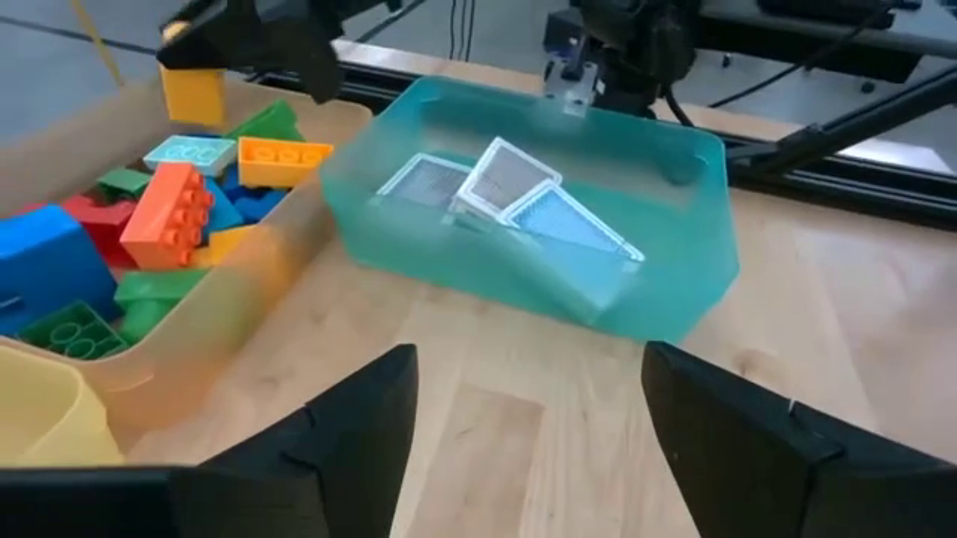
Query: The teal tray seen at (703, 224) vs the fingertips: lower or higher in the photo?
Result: In the photo, the teal tray seen at (703, 224) appears higher than the fingertips.
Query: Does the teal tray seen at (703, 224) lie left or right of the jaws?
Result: Right, no doubt.
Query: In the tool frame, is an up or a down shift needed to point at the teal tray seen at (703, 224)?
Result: Move down.
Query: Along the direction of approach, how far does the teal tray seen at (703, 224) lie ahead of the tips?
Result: About 22.7 cm, forward only.
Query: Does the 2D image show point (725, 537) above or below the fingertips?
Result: In the 2D image, point (725, 537) is below the fingertips.
